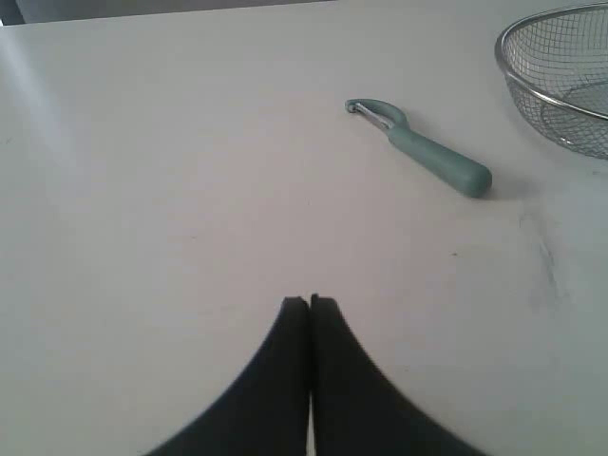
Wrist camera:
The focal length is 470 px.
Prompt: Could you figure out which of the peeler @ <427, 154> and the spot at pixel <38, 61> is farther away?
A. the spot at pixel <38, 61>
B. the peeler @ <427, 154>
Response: A

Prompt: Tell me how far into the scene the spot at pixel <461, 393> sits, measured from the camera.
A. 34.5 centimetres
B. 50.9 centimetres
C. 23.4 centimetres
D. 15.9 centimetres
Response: C

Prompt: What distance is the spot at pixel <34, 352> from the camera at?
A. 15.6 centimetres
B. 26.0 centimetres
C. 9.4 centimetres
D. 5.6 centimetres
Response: B

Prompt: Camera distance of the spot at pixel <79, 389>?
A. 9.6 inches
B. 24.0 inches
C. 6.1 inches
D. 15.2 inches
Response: A

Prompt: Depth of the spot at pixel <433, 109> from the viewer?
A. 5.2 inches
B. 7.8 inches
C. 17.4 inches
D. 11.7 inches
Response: C

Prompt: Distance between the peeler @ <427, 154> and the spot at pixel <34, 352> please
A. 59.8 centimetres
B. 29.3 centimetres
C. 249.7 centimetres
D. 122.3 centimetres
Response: B

